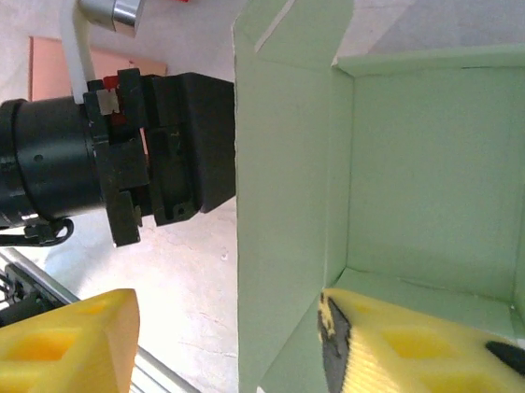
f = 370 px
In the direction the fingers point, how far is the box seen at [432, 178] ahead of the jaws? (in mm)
Around 140 mm to go.
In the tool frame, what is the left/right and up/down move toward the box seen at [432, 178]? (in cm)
The gripper should go 13 cm right and 4 cm down.
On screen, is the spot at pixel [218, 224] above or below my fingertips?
The spot at pixel [218, 224] appears above the fingertips in the frame.
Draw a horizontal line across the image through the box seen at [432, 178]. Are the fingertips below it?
Yes.
